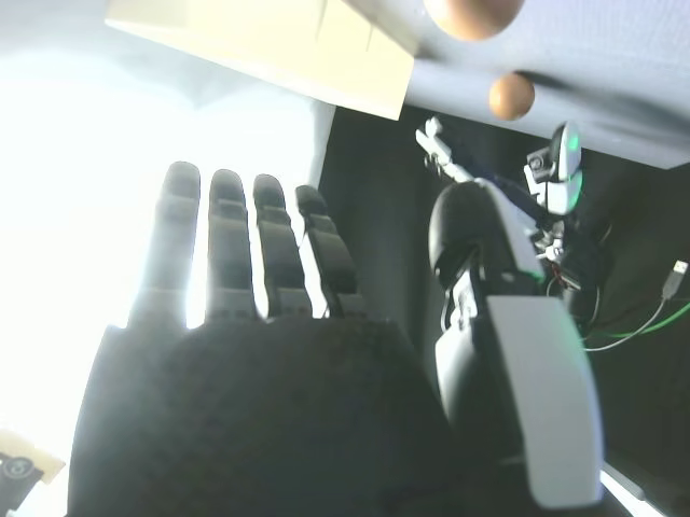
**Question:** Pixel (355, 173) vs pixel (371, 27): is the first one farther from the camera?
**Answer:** yes

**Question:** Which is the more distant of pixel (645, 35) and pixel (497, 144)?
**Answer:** pixel (497, 144)

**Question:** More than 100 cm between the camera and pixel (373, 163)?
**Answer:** no

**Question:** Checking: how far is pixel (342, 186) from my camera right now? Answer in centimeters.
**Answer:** about 83.3 cm

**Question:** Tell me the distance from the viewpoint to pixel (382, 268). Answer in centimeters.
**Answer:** about 81.4 cm

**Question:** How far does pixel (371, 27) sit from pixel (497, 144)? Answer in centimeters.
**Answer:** about 60.2 cm

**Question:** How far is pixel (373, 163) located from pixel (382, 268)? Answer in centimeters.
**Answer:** about 25.5 cm

